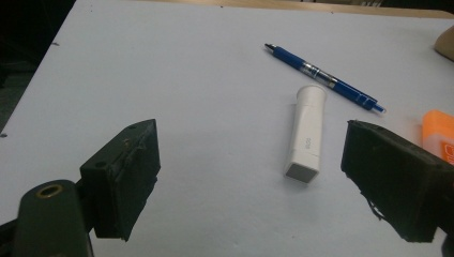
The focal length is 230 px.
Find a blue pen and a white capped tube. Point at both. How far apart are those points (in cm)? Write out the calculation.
Blue pen: pixel (327, 80), depth ≈ 24.8 cm
White capped tube: pixel (307, 131), depth ≈ 17.4 cm
Difference across the image ≈ 7.1 cm
Depth difference = 24.8 - 17.4 = 7.4 cm
Total distance = √(difference across the image² + depth difference²) = √(7.1² + 7.4²) = 10.3 cm
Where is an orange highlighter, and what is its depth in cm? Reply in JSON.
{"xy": [439, 133], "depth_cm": 19.7}
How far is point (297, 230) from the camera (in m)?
0.143
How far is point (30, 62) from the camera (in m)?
1.118
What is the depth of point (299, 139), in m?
0.168
